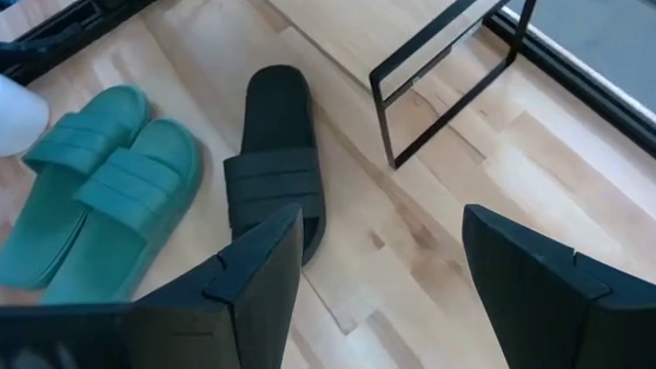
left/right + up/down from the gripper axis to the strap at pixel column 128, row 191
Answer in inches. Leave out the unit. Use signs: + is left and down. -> [+10.0, +4.8]
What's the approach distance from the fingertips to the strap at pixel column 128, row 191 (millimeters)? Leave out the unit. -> 274
